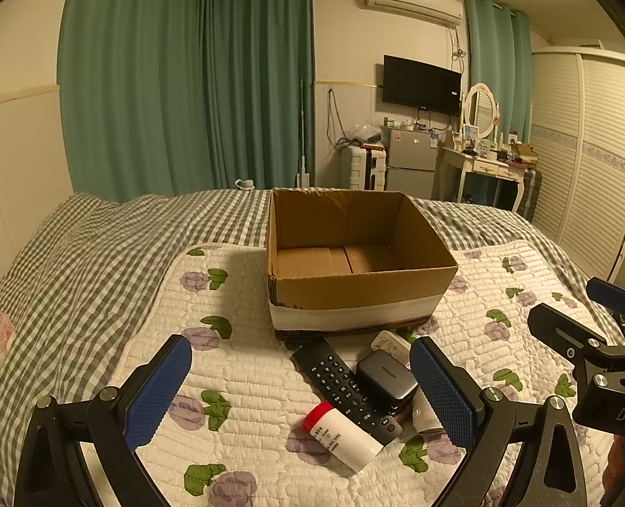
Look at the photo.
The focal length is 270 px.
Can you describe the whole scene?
This is a bedroom seen from above a bed with a checked cover and a quilt printed with purple flowers and green leaves. An open cardboard box stands on the quilt, with a black remote, a white bottle with a red cap and other small items in front of it. Behind the bed are green curtains, a wall-mounted television, a small fridge, a suitcase and a dressing table with a mirror.
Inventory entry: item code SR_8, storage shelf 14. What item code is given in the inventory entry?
The item code is SR_8.
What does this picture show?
A gripper is reaching over a bed where an open cardboard box sits behind a few small items, including a remote control and a bottle.
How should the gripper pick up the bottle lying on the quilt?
Close the jaws gently across the sides of its body, so it is not squashed and does not roll away.
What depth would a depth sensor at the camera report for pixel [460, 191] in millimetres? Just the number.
1833
